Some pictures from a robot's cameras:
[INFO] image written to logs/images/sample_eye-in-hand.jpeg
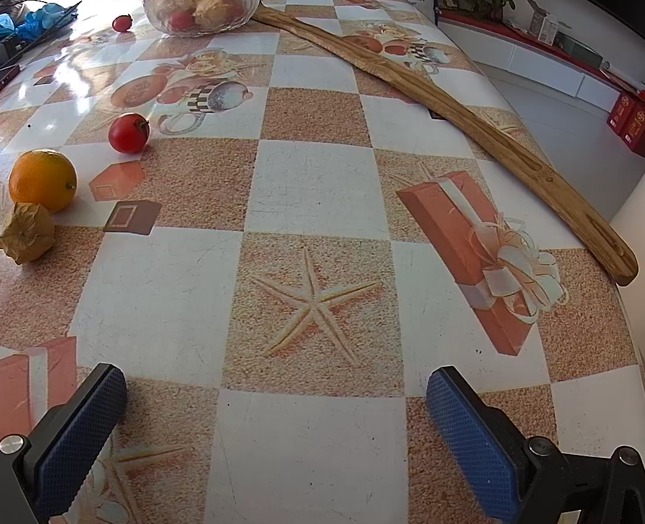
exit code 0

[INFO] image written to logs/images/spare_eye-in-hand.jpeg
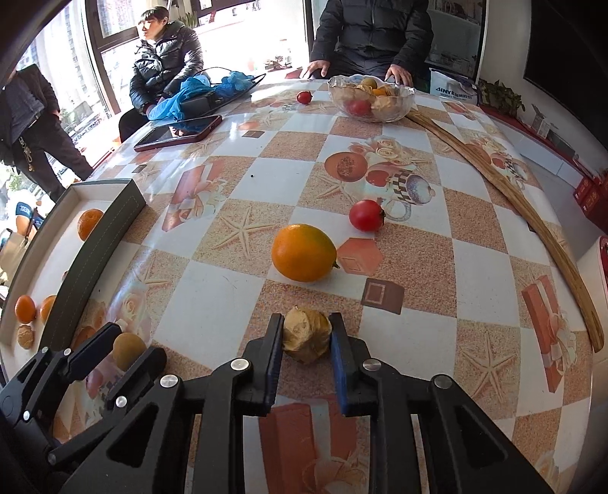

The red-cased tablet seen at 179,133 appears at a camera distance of 28.8 centimetres.
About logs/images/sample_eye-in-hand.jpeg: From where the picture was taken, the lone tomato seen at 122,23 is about 29.9 centimetres away.
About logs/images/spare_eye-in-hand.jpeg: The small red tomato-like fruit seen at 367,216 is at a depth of 15.1 centimetres.
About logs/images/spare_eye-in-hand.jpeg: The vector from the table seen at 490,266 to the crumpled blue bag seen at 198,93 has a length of 49.0 centimetres.
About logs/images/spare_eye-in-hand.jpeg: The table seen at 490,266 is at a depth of 14.1 centimetres.
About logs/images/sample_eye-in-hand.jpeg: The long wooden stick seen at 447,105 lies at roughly 21.1 centimetres from the camera.
